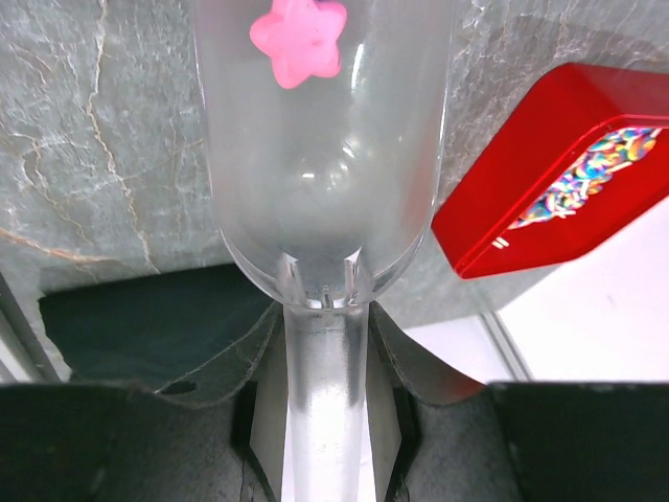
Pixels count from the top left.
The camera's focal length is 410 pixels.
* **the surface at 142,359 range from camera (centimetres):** 36.8
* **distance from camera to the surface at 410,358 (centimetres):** 9.0
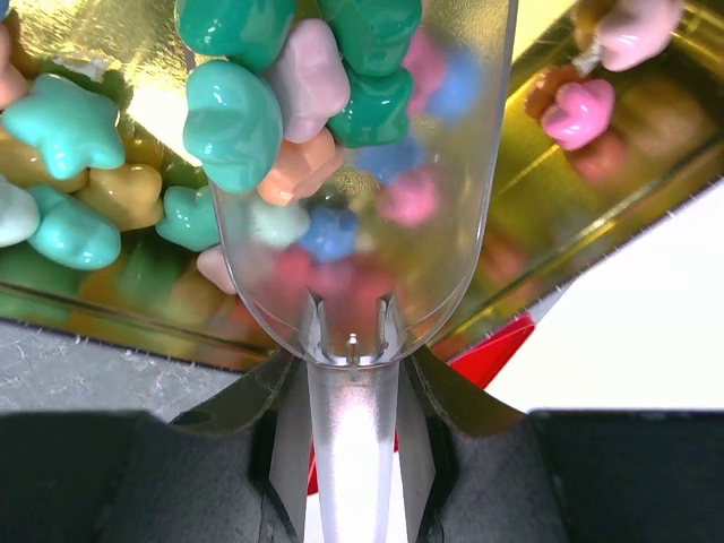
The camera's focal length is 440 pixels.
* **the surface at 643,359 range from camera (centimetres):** 47.9
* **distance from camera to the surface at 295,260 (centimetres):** 9.6
